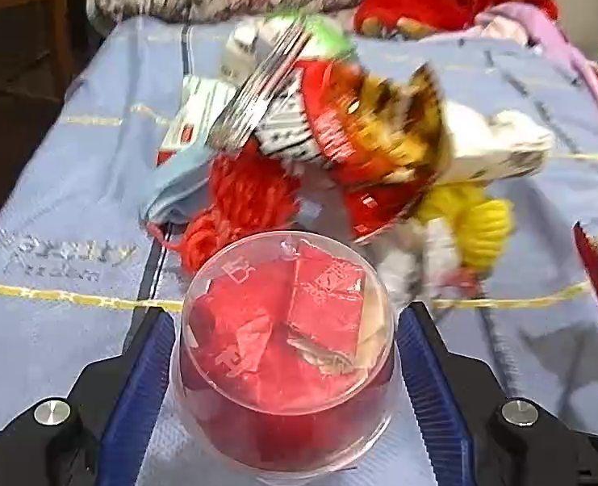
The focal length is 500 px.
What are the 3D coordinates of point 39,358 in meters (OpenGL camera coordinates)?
(-0.110, -0.052, -0.189)

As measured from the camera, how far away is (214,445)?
11.3 cm

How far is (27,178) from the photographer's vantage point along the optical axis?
0.273m

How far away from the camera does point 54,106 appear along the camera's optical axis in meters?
1.125

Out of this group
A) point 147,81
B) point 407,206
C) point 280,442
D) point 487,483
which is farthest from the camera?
point 147,81

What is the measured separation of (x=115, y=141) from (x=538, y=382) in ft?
0.928

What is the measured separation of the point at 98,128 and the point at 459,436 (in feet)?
1.016

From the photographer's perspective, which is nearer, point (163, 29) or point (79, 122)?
point (79, 122)

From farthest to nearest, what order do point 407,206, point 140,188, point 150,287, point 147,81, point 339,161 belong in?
point 147,81
point 140,188
point 150,287
point 407,206
point 339,161

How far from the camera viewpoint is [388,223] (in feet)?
0.678

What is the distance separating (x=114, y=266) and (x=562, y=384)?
0.222m

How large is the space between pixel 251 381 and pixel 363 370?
0.079 ft

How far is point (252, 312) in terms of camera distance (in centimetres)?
11.2

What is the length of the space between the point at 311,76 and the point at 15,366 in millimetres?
173

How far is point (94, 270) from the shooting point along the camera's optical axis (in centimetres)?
22.9

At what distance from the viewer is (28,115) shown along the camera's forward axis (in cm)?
118.0

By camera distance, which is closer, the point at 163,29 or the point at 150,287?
the point at 150,287

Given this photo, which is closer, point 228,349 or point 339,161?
point 228,349

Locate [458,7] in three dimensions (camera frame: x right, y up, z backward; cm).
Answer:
(35.9, 51.2, -97.2)

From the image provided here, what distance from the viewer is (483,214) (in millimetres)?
236

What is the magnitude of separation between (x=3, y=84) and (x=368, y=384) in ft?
4.483

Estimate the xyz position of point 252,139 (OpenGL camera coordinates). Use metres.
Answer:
(-0.018, 0.040, -0.191)

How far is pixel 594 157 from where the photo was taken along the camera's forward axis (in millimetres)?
357
